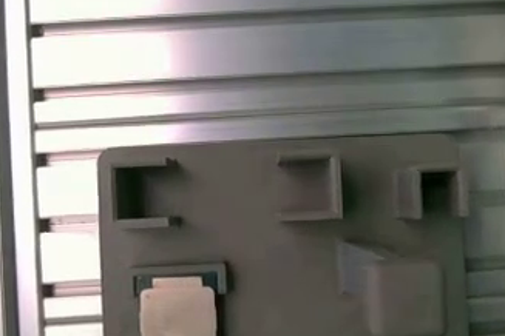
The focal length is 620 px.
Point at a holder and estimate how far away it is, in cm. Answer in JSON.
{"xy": [284, 248], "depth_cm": 36.8}
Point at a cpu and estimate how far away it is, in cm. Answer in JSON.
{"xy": [178, 315], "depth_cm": 35.0}
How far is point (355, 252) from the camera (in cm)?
31.4
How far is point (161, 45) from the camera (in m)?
0.377
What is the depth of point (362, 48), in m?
0.379
